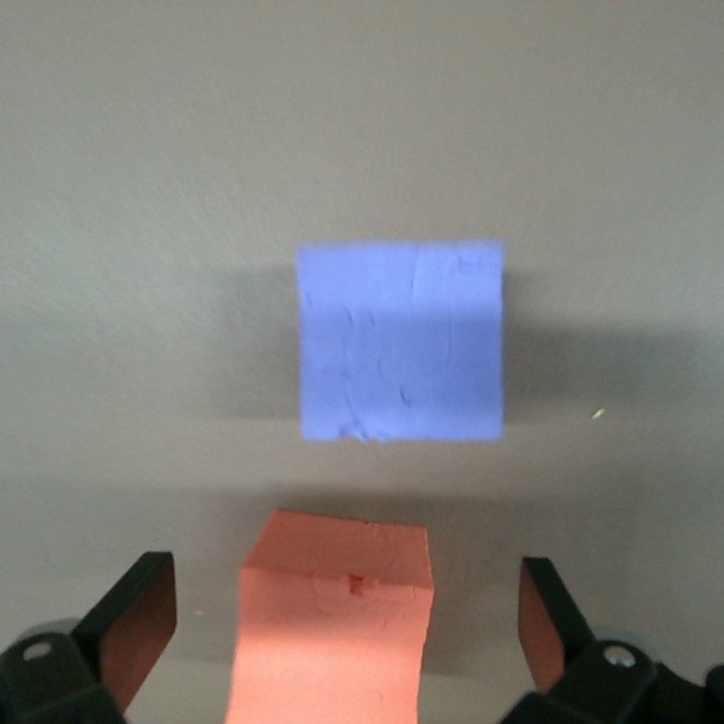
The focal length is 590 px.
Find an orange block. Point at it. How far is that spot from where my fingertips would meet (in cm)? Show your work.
Where the fingertips would meet: pixel (348, 589), depth: about 16.4 cm
Orange block: pixel (337, 625), depth: about 18.3 cm
Forward = object depth - fingertip depth = 18.3 - 16.4 = 1.9 cm
Right of the fingertips: about -0.5 cm
Down from the fingertips: about 1.8 cm
Total distance = sqrt(forward^2 + right^2 + down^2) = sqrt(1.9^2 + (-0.5)^2 + 1.8^2) = 2.7 cm
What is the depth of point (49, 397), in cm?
23.6
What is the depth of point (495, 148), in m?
0.228
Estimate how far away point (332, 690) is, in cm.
18.4
